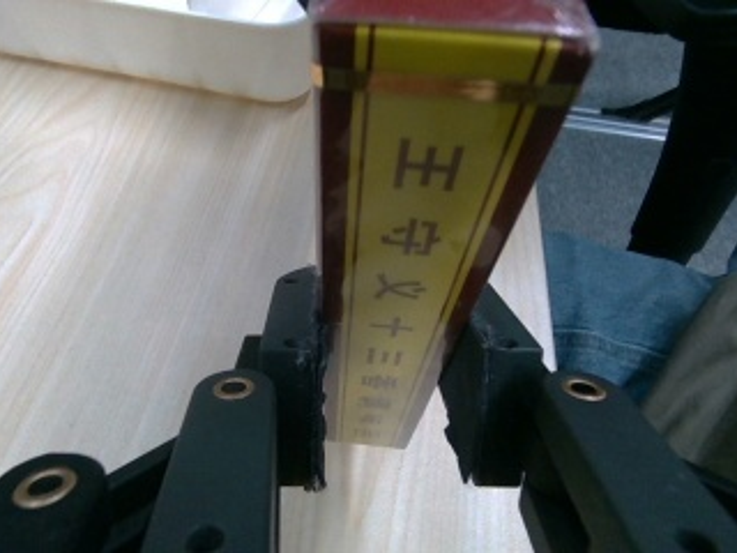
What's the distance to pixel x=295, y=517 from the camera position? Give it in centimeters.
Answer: 15.7 cm
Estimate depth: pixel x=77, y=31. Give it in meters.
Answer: 0.253 m
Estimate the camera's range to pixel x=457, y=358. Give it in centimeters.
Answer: 8.9 cm
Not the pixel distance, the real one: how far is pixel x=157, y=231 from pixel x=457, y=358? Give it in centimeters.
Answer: 17.3 cm
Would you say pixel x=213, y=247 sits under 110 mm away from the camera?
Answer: No
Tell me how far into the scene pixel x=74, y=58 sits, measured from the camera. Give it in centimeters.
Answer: 27.0 cm
